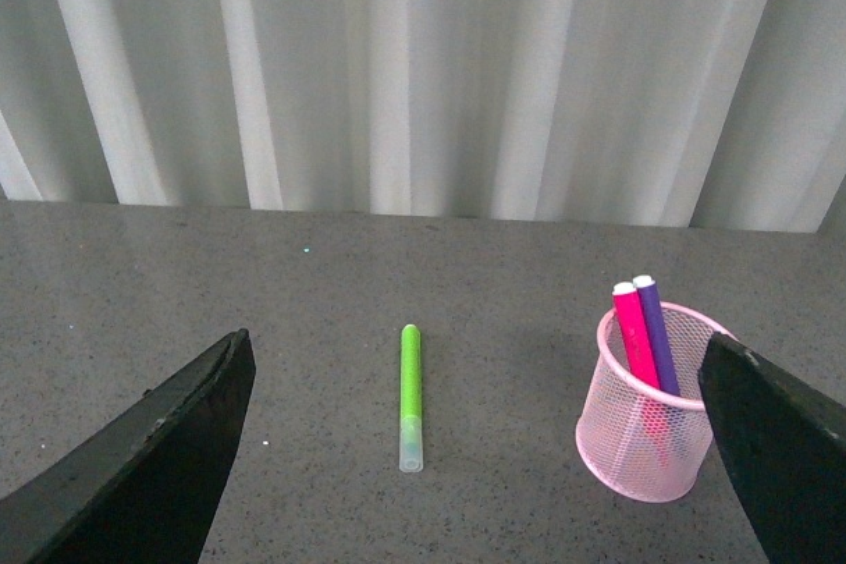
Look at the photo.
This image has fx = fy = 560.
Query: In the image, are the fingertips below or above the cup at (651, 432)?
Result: above
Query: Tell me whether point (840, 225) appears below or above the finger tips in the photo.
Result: above
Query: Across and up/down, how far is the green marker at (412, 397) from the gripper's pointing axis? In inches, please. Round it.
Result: 1 in to the left, 9 in down
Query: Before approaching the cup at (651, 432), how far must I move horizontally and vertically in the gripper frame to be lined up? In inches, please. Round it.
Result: 5 in to the right, 8 in down
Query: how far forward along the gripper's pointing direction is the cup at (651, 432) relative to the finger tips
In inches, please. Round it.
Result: approximately 6 in
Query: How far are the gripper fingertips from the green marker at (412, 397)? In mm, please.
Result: approximately 327 mm
